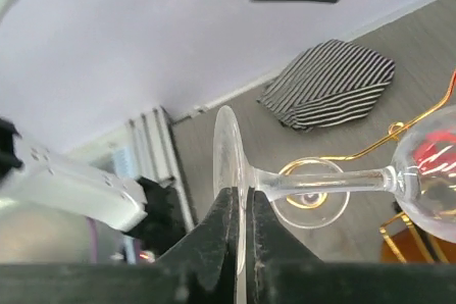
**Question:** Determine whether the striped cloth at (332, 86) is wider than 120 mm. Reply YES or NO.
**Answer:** YES

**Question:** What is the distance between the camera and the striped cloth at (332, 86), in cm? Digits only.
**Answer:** 73.8

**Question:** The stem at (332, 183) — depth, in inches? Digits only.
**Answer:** 7.1

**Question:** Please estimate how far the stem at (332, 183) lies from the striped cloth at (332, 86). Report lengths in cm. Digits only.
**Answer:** 58.5

